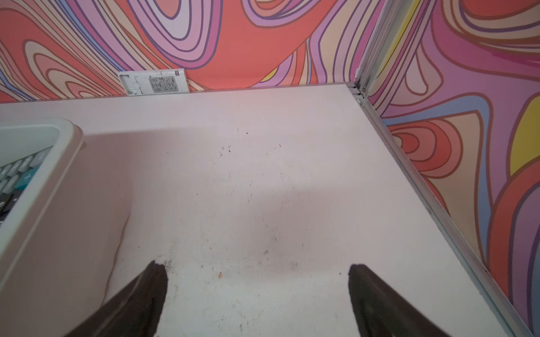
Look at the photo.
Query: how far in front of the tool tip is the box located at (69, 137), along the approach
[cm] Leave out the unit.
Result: 9.9
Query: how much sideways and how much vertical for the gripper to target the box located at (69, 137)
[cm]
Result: 17.3 to the left, 3.6 up
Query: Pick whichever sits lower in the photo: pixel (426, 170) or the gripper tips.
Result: the gripper tips
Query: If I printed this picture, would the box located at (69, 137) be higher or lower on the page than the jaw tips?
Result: higher
